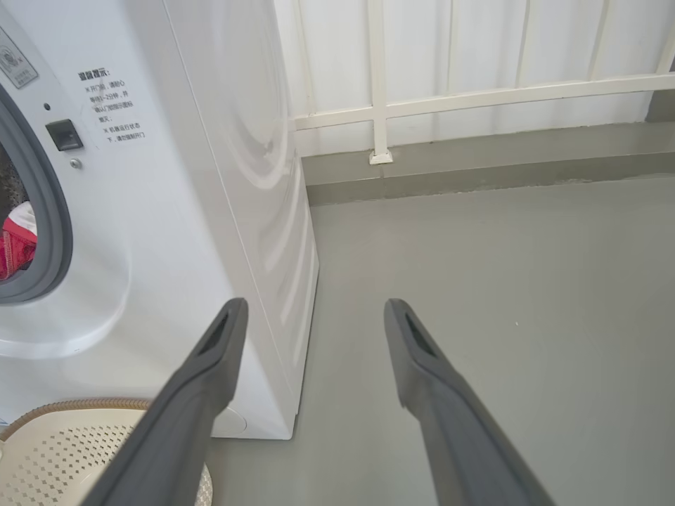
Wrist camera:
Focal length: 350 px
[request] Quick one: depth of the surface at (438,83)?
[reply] 1.137 metres
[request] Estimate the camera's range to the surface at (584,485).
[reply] 0.430 metres
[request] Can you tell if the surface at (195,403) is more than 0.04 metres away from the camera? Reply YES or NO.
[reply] YES
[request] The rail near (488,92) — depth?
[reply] 1.121 metres
